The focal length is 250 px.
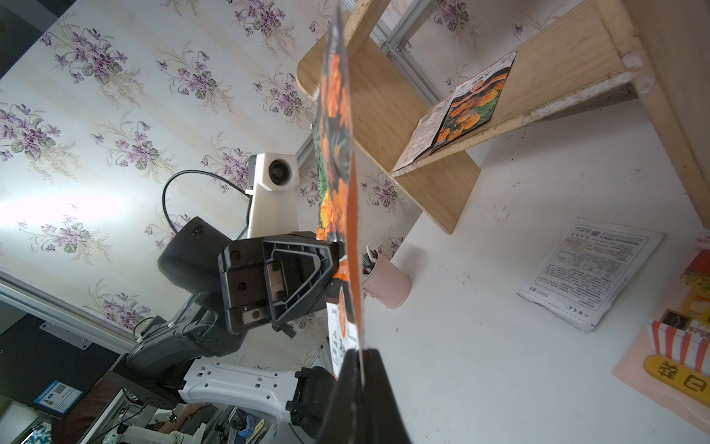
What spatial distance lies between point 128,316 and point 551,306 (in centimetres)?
89.3

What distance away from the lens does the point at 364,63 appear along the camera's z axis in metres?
0.528

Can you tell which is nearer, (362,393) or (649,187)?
(362,393)

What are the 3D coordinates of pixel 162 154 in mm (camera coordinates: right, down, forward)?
(-479, -151, 612)

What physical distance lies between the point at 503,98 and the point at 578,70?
92 mm

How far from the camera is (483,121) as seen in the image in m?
0.341

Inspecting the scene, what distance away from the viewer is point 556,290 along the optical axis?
35.2 centimetres

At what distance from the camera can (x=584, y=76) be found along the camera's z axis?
0.240 m

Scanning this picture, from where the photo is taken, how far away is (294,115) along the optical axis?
707 mm

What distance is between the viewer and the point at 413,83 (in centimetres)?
77.8

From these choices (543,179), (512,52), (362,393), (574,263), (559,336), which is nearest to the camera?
(362,393)

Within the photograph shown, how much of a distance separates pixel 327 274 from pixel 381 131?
0.432 meters

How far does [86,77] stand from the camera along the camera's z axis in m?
0.548

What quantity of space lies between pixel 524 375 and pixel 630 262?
185mm

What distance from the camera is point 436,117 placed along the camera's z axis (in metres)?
0.508

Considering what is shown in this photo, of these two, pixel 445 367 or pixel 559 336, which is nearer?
pixel 559 336

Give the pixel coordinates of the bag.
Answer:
[336, 154]

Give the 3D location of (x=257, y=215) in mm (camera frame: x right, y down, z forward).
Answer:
(-85, -4, 212)
